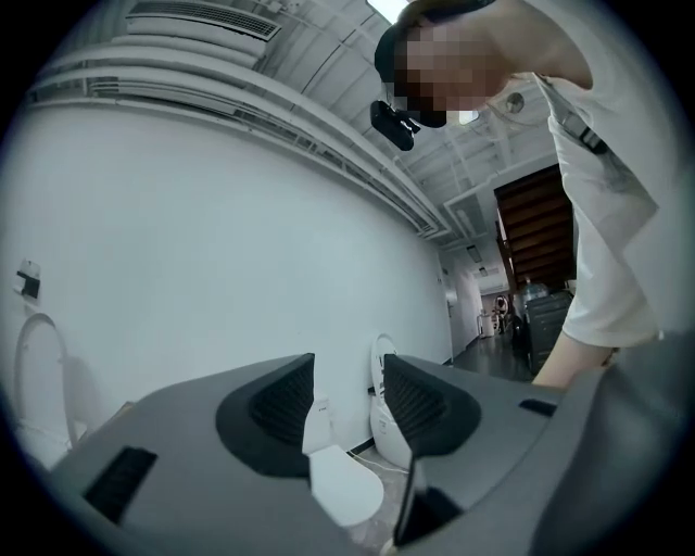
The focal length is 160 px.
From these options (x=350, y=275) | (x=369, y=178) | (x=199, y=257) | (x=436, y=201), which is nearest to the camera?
(x=199, y=257)

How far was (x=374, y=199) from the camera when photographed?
6.387ft

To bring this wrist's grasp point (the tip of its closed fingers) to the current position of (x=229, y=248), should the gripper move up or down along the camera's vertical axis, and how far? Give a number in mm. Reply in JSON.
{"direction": "up", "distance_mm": 217}

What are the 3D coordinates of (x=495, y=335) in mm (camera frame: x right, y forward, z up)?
(4590, 3966, -1826)

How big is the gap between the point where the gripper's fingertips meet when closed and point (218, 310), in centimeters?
90.5

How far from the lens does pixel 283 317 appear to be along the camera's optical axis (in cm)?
92.1

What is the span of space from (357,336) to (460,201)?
2367 mm

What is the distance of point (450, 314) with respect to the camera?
8.942 ft

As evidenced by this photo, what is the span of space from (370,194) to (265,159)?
4.184 ft

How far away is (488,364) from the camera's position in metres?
1.846

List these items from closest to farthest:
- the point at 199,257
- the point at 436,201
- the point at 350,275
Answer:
the point at 199,257 < the point at 350,275 < the point at 436,201

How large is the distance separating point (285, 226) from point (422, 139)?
1.676 m

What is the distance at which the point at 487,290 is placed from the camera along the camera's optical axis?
176.04 inches

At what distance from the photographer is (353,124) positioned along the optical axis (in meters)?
1.249

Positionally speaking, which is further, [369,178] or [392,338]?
[369,178]

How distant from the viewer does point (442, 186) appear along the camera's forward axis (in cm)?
195.7

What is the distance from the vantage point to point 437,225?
235.4 centimetres

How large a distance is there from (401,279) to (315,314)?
1.160 metres

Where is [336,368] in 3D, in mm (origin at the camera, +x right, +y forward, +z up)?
(-90, 1043, -634)

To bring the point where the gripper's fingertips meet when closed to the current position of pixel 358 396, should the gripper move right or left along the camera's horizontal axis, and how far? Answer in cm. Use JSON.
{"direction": "right", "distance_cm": 6.7}

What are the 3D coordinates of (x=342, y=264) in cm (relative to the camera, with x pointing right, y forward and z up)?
(-5.3, 132.1, 10.1)

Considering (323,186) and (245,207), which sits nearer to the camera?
(245,207)

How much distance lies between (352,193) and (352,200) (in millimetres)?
101

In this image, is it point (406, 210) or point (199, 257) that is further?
point (406, 210)

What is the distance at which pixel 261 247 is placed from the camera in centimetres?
93.0

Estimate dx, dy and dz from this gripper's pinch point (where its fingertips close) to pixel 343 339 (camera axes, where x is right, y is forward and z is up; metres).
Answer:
(-0.047, 1.034, -0.401)

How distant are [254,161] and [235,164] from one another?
0.165m
